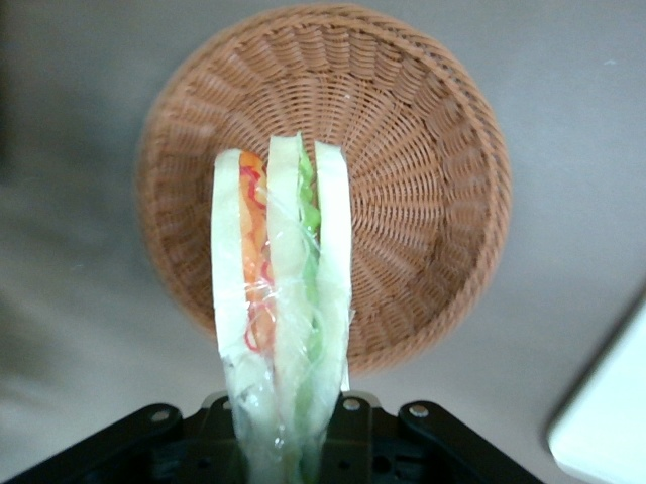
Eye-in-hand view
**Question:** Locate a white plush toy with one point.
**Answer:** white plush toy not visible

**Question:** Point to the empty basket, then give the depth in centimetres.
**Answer:** x=424, y=202, 33.4 centimeters

